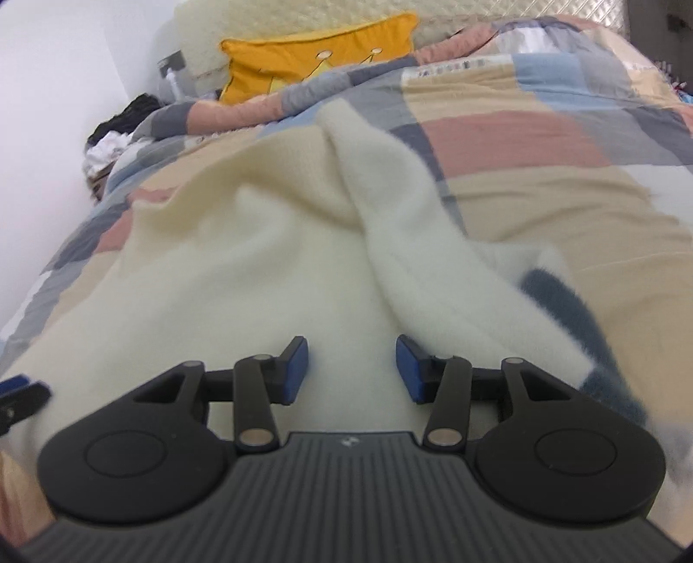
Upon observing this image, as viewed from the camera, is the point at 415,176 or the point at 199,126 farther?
the point at 199,126

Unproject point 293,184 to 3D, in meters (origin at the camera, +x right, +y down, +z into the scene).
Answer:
(-0.039, -0.055, 0.202)

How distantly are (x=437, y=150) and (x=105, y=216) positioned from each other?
0.648m

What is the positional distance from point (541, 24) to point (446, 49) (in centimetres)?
32.5

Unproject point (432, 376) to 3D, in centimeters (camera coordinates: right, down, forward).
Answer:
(2.4, 3.3, 9.1)

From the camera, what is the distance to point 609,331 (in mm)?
152

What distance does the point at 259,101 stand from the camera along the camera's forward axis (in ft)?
2.140

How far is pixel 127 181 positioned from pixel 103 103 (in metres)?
0.805

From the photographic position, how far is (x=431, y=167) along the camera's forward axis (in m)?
0.354

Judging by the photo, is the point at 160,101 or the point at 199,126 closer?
the point at 199,126

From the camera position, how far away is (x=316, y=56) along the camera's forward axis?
800 millimetres

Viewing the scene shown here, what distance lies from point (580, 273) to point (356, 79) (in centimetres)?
63.3

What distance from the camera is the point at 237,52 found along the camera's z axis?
0.825 meters

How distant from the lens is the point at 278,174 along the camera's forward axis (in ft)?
0.677

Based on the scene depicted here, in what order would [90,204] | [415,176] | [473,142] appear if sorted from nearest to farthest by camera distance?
[415,176]
[473,142]
[90,204]

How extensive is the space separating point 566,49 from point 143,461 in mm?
945

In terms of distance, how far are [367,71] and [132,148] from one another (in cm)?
67.5

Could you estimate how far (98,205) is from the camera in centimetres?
63.3

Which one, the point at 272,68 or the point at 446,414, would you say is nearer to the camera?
the point at 446,414

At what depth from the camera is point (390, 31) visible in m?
0.753

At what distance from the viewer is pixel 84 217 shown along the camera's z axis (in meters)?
0.939

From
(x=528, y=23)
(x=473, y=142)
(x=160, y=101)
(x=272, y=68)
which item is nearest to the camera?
(x=473, y=142)

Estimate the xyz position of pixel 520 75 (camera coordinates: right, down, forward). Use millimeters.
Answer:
(341, -391, 494)
